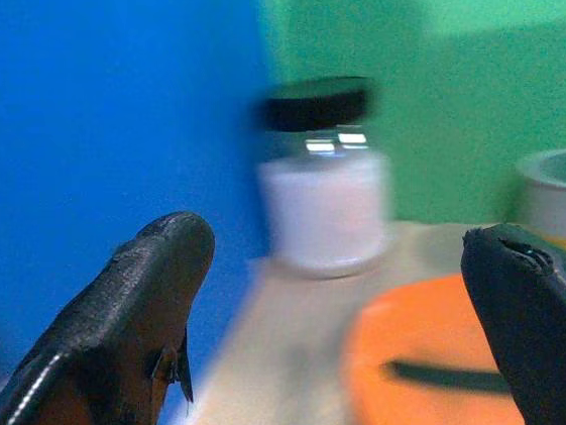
- camera range to point (x=420, y=22): 0.36 metres
- camera range to point (x=411, y=27): 0.36 metres
- camera range to point (x=380, y=193): 0.36 metres
- camera range to point (x=116, y=274): 0.07 metres
- camera range to point (x=289, y=320): 0.34 metres
- camera range to point (x=313, y=79): 0.40 metres
- distance from camera to point (x=104, y=314): 0.06 metres
- real distance point (x=104, y=314) to point (x=116, y=274): 0.01 metres
